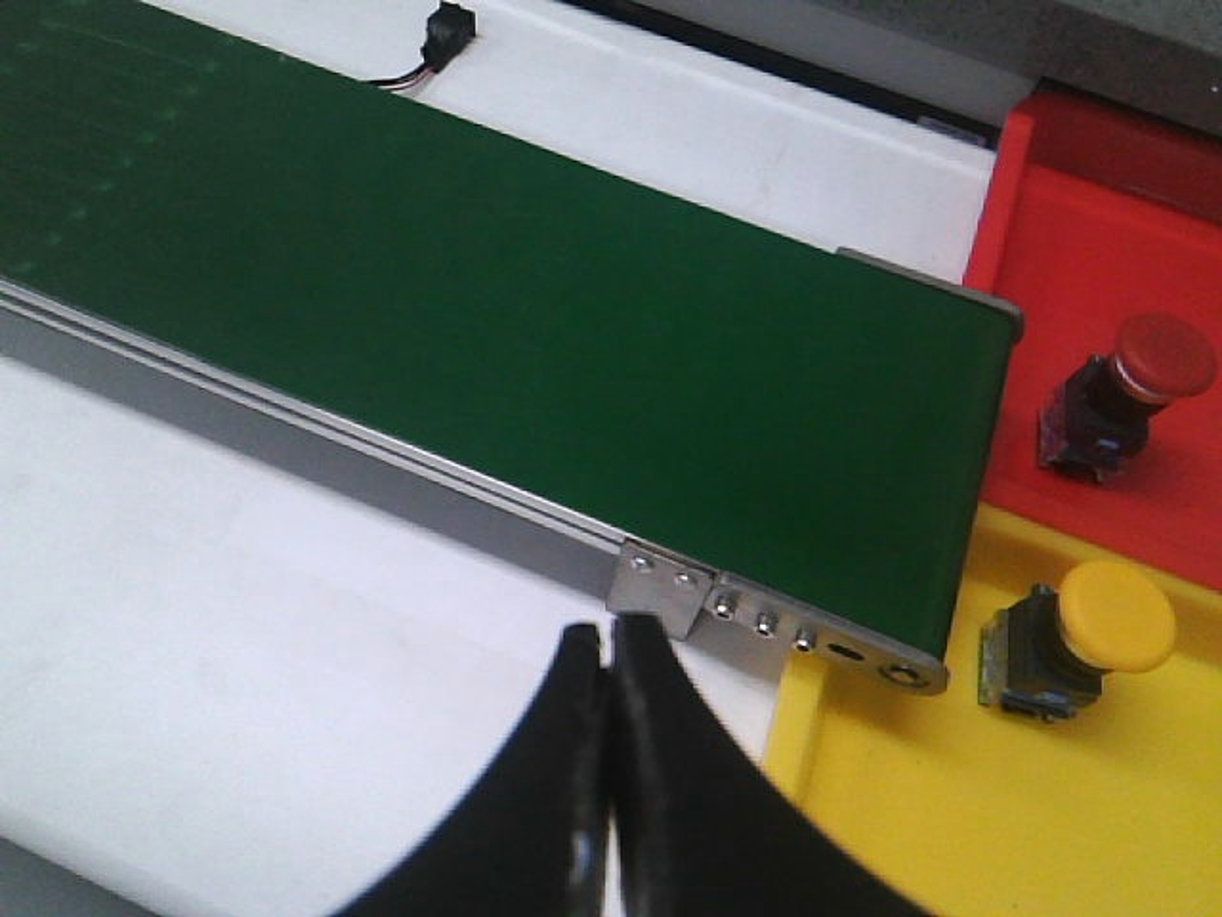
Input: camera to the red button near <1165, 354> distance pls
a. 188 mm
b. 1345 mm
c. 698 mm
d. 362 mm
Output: d.
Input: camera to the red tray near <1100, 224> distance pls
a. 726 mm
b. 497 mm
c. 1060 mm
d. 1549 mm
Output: b.
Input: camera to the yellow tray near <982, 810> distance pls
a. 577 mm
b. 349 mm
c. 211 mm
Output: b.
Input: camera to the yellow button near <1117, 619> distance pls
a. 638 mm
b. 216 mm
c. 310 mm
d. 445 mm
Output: c.
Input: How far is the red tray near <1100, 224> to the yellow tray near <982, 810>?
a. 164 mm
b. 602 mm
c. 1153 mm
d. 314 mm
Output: d.
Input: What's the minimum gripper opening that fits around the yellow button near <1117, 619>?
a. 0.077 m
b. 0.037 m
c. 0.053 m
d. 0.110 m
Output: b.
